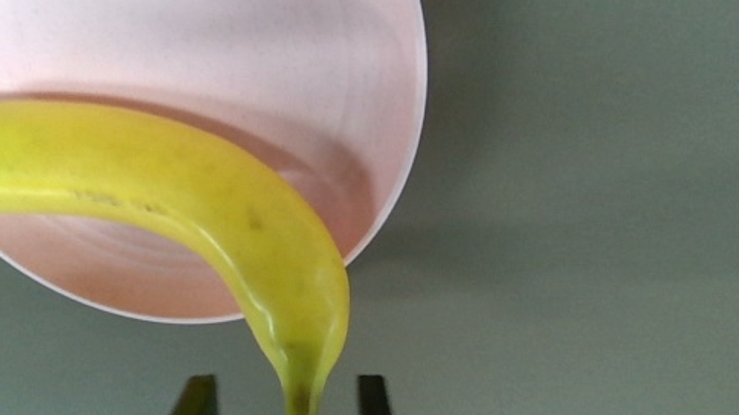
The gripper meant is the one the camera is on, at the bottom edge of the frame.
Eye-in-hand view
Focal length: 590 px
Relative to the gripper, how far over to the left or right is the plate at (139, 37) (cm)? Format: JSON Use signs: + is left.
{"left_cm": 5.3}
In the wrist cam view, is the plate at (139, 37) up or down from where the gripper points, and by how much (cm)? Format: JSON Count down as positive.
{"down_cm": -10.8}
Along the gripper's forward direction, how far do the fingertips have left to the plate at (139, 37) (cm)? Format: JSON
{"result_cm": 5.6}
